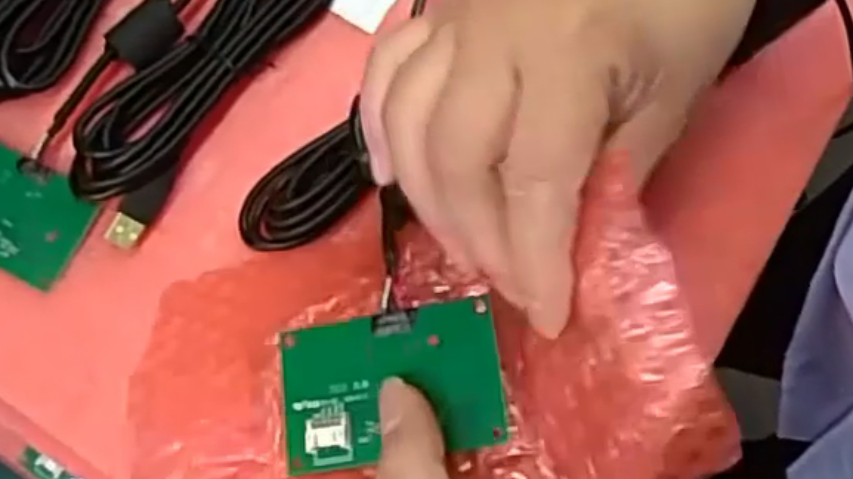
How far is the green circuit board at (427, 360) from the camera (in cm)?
28.3
